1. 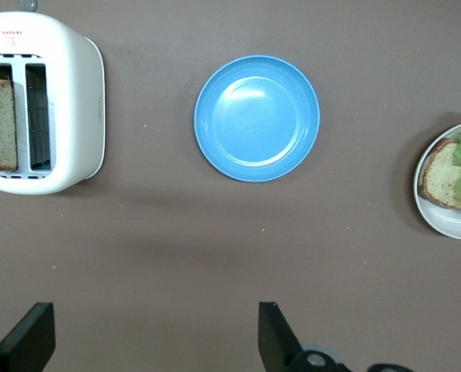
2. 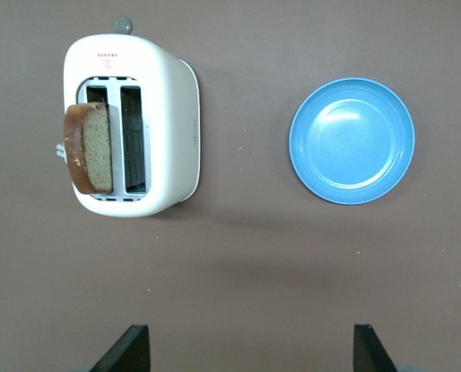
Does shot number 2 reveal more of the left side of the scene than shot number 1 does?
yes
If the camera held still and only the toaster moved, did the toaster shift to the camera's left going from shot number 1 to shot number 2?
no
